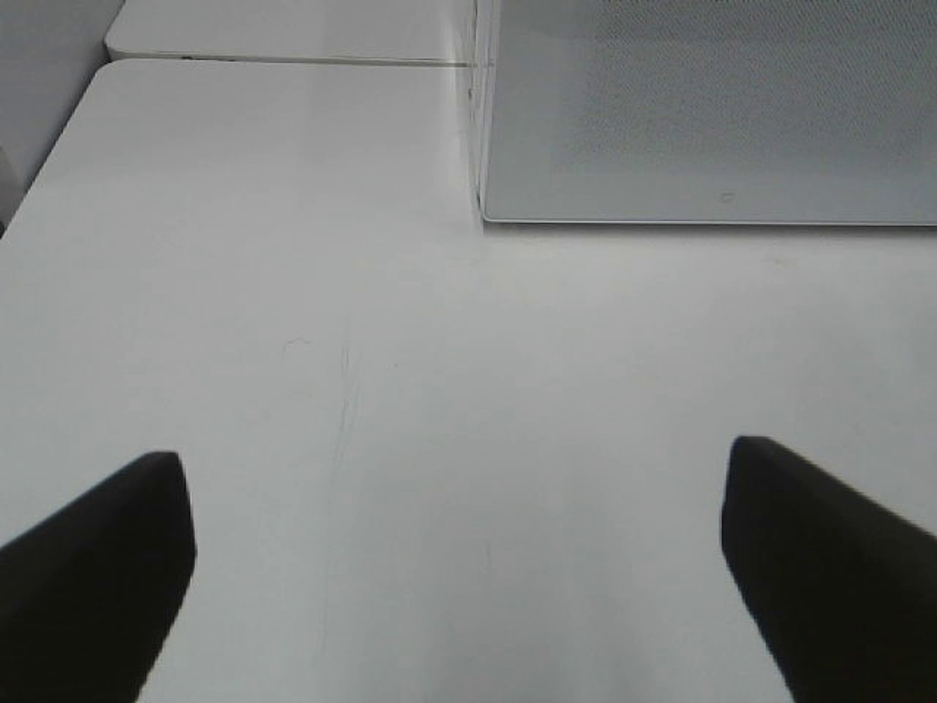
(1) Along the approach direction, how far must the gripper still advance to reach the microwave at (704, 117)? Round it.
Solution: 37 cm
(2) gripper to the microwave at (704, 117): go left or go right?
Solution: right
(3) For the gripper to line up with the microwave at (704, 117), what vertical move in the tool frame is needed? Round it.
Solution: 3 cm up
